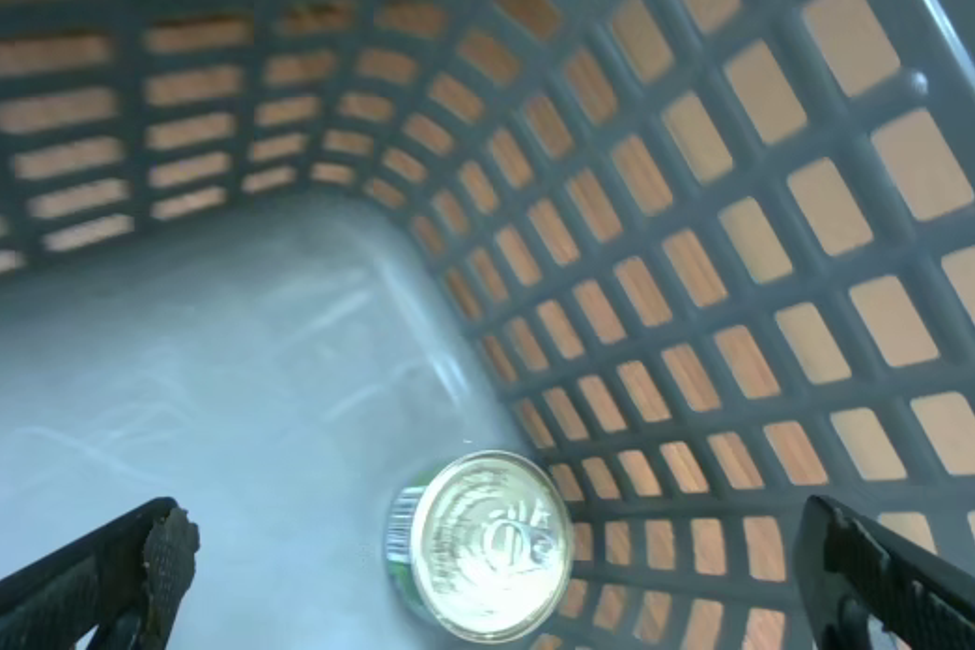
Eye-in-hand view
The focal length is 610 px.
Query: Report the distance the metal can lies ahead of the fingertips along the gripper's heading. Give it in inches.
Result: About 4.5 inches.
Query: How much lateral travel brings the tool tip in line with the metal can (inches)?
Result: 0.2 inches left.
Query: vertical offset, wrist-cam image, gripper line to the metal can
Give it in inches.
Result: 4.7 inches down.
